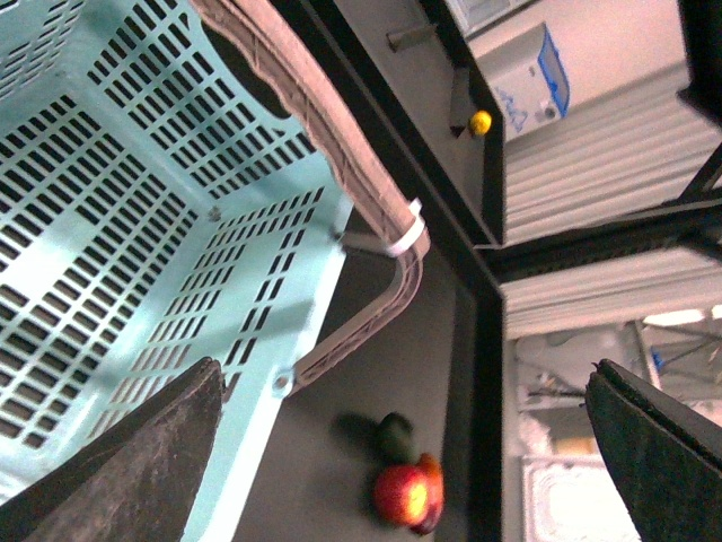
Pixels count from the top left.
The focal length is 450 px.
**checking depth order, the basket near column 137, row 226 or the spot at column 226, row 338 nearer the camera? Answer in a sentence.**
The spot at column 226, row 338 is closer.

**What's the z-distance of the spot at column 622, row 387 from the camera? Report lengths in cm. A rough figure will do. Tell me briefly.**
Around 9 centimetres.

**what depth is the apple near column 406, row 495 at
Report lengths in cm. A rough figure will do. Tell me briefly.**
About 60 centimetres from the camera.

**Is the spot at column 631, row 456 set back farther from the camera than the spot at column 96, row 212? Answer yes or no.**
No

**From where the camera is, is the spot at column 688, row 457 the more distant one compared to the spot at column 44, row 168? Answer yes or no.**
No

